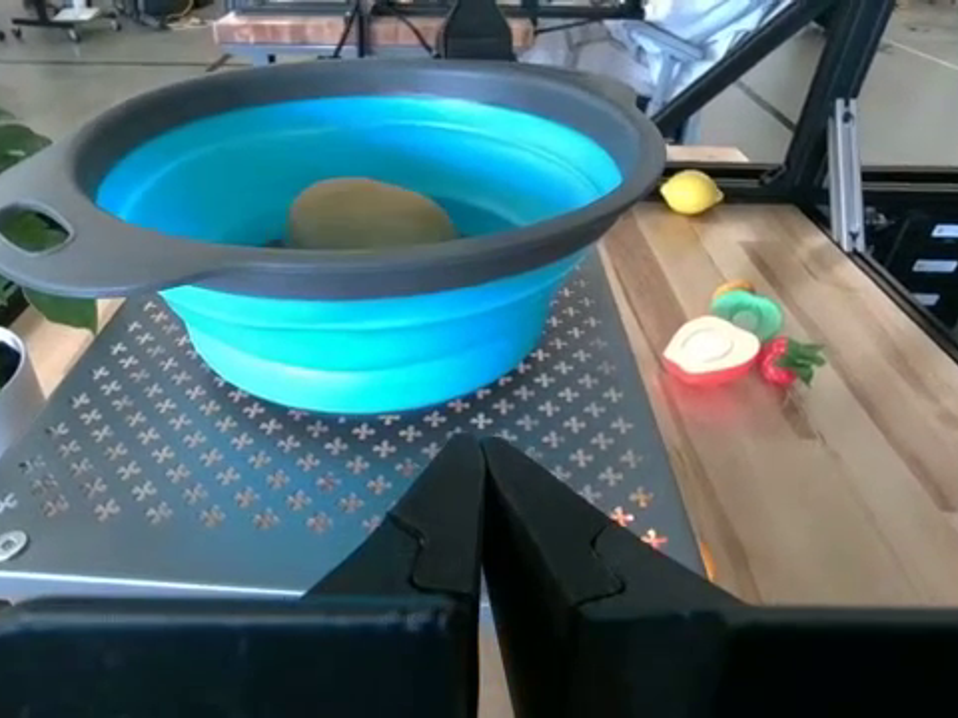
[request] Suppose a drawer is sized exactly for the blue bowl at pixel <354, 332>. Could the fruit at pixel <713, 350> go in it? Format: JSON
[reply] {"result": "yes"}
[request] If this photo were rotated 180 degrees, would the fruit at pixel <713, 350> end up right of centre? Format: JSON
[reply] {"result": "no"}
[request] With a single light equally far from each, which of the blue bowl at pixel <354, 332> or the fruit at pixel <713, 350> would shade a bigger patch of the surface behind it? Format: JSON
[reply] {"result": "the blue bowl"}
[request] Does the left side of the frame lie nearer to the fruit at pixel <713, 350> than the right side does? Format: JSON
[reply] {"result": "no"}
